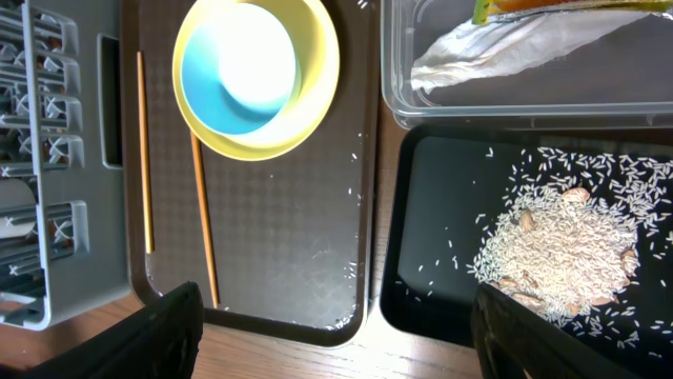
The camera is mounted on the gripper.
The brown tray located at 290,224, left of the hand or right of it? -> left
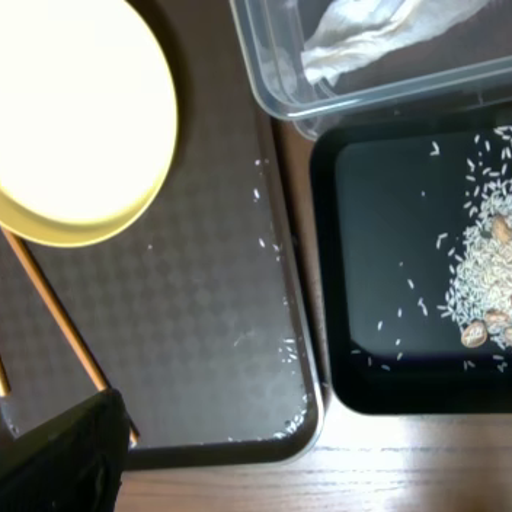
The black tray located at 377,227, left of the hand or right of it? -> right
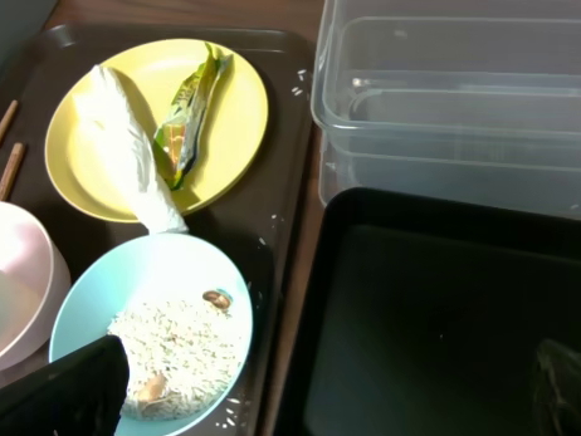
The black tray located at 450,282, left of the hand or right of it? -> right
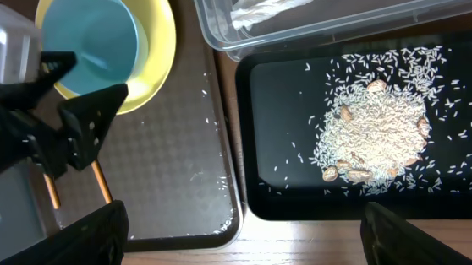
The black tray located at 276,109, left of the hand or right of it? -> right
